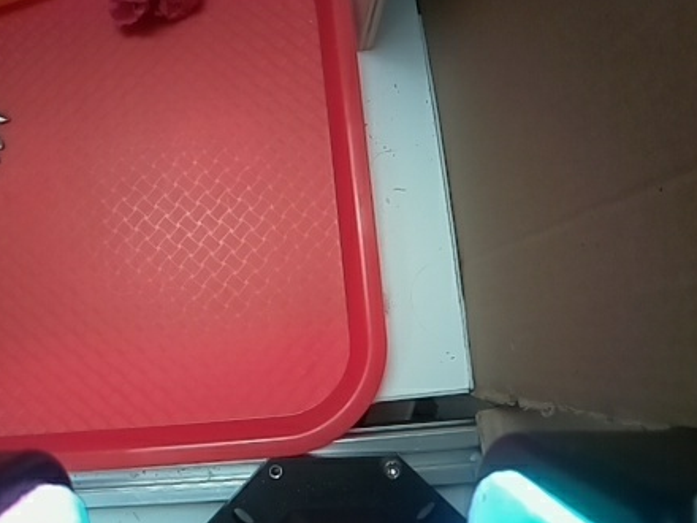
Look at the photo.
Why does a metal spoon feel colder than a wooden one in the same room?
Metal conducts heat away from your hand faster than wood does, so it feels colder even at the same temperature.

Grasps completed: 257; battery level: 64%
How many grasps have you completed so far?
257 grasps

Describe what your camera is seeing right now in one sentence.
A red plastic tray with a textured surface and rounded corner sits on a white surface beside a brown cardboard panel, with parts of the gripper visible along the bottom edge.

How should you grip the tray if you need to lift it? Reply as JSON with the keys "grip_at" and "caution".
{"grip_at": "the raised rim", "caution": "keep it level so that nothing on it slides off"}

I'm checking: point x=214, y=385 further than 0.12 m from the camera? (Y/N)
Y

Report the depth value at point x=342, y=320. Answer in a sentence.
I'd say 0.288 m.

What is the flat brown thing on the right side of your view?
It looks like a sheet or side of cardboard.

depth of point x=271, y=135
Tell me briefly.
Somewhere near 0.298 m.

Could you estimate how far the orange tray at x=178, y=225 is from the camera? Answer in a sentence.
The orange tray at x=178, y=225 sits about 0.282 m away.

